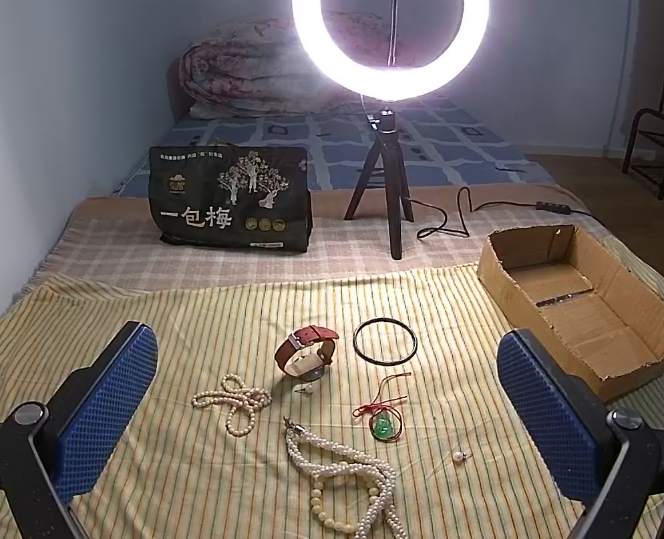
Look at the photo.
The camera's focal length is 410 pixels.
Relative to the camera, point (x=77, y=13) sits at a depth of 54.3 centimetres.
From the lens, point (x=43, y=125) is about 51.0 centimetres away.
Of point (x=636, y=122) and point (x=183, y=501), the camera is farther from point (x=636, y=122).
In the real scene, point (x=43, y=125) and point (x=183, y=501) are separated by 57.9 centimetres, point to point.
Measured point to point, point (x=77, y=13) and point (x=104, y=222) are 40.2 centimetres apart.
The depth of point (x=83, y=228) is 60.9 centimetres.
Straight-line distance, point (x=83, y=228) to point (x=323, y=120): 79.8 centimetres.
